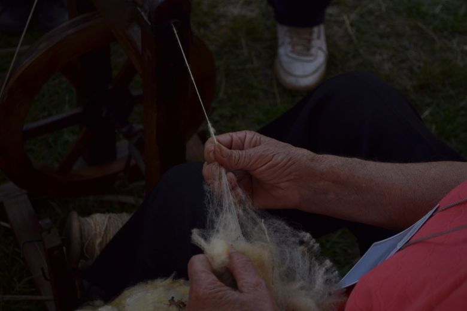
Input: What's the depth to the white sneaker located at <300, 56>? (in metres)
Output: 1.930
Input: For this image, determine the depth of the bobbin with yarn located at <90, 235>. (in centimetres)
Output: 130.7
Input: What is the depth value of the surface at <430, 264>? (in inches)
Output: 34.6
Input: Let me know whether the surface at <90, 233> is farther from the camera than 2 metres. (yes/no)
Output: No.
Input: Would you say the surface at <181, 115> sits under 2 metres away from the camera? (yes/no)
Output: Yes.
